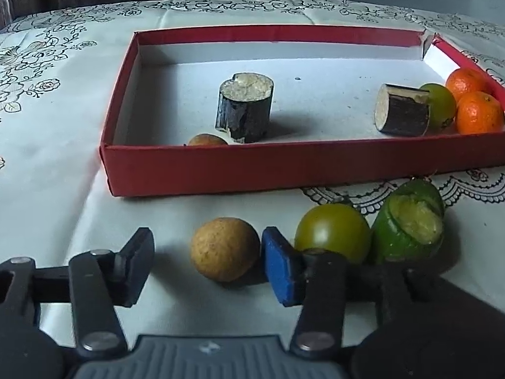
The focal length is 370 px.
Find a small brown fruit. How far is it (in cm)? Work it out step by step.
Location: (207, 140)
Edge pixels: (189, 140), (225, 140)
Size in the image = 225 - 189 = 36 px
Real size ≈ 1.9 cm
Depth = focal length × real size / size in the image = 370 × 1.9 / 36 = 19.5 cm
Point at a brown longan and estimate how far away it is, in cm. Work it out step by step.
Location: (225, 249)
Edge pixels: (200, 273), (249, 224)
Size in the image = √((249 - 200)² + (273 - 224)²) = 69 px
Real size ≈ 2.9 cm
Depth = focal length × real size / size in the image = 370 × 2.9 / 69 = 15.6 cm
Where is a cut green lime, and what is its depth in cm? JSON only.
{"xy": [413, 227], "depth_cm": 13.3}
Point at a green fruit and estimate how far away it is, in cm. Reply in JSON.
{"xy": [439, 104], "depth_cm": 23.2}
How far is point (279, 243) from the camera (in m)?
0.12
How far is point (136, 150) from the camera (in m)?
0.17
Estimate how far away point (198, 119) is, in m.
0.26
